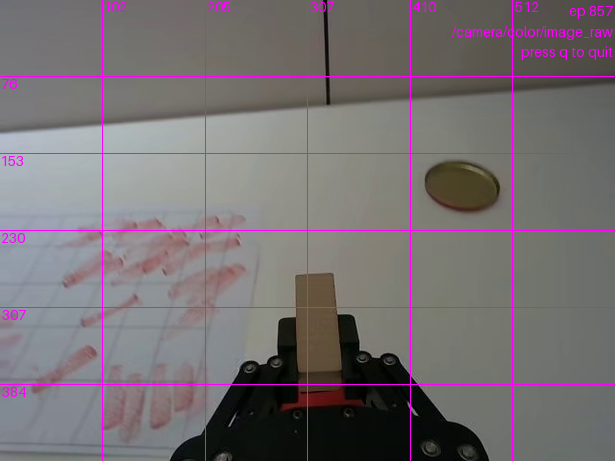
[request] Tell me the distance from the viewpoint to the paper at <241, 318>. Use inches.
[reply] around 11.0 in
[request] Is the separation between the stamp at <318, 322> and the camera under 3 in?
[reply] no
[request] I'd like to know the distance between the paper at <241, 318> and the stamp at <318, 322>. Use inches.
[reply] around 5.3 in
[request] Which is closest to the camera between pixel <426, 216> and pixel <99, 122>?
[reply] pixel <426, 216>
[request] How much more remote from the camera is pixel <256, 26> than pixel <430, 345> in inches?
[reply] around 5.4 in
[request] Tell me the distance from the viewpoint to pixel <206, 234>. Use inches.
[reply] around 13.2 in
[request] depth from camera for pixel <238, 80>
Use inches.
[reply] around 17.2 in
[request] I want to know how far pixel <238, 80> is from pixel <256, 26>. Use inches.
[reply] around 2.5 in
